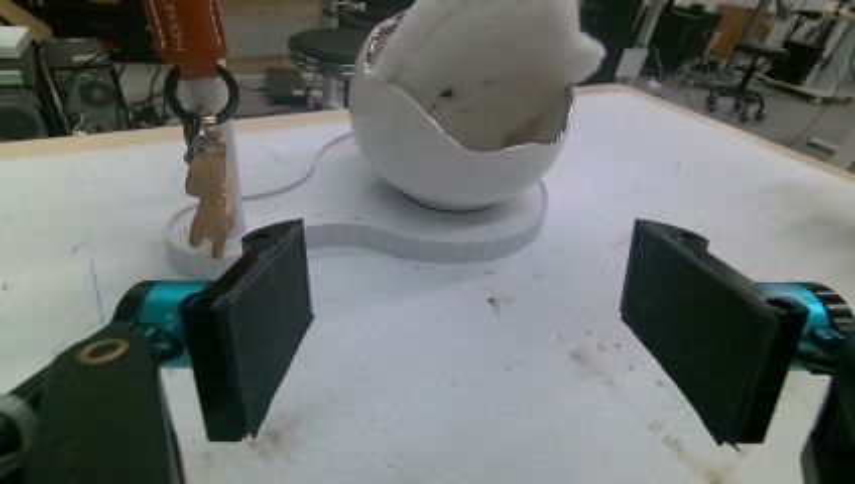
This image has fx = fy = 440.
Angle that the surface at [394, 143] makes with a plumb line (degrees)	9°
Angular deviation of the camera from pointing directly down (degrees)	55°
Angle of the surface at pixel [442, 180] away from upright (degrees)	23°
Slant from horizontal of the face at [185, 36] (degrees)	89°
